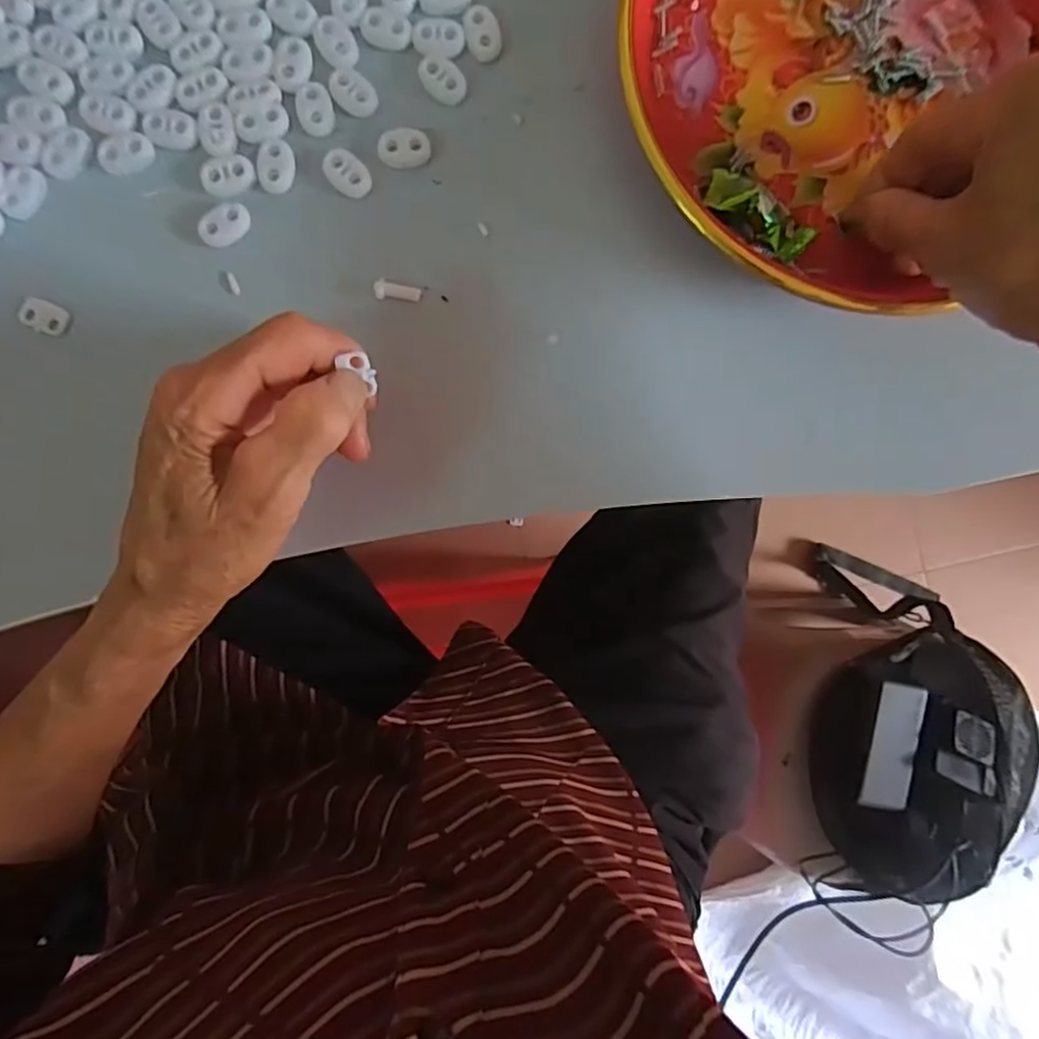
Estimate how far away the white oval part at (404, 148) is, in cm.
27.4
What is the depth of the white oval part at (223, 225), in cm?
27.1
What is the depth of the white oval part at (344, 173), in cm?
27.2
